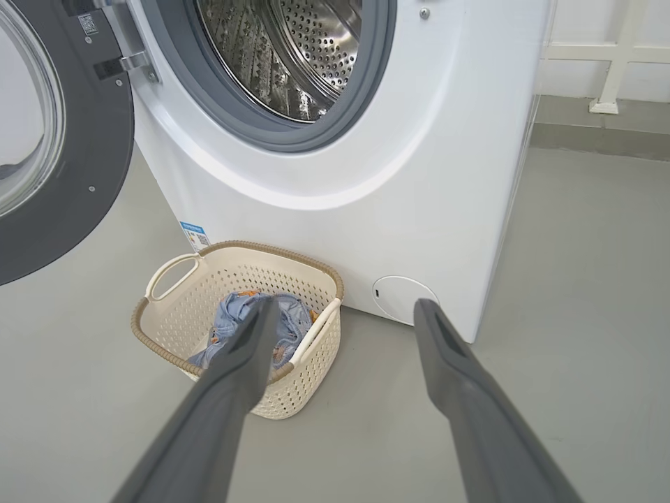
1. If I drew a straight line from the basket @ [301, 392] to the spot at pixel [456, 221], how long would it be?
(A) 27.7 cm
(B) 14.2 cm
(A)
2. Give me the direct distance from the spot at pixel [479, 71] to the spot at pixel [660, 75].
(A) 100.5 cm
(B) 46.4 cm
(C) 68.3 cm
(A)
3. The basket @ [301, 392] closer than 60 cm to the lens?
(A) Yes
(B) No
(A)
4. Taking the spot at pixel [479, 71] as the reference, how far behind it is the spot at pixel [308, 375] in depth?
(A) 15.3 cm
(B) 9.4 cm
(A)
